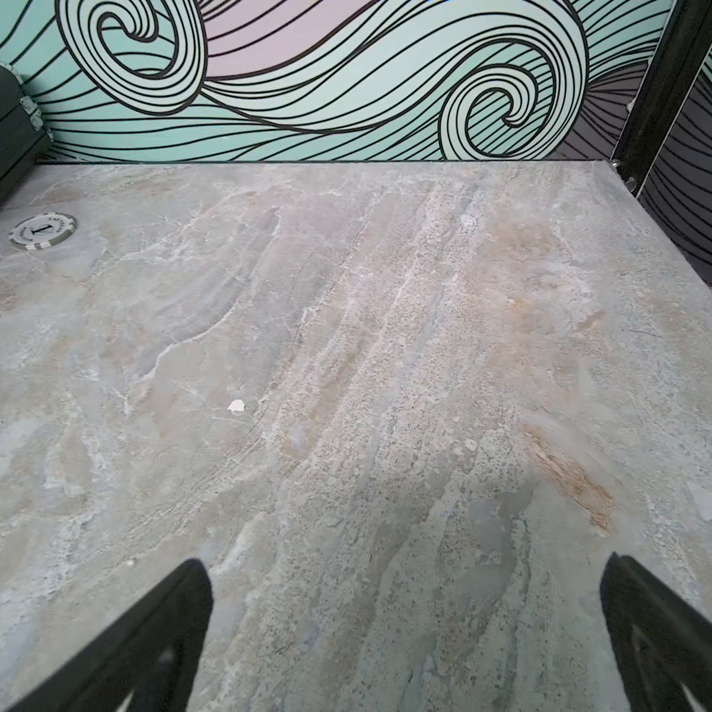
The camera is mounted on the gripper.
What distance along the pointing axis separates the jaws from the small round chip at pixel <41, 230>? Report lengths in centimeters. 23.6
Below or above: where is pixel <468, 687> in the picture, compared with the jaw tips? below
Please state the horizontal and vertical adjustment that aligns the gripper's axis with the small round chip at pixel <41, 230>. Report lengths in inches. left: 10.3; up: 1.3
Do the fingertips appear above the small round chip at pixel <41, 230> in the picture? no
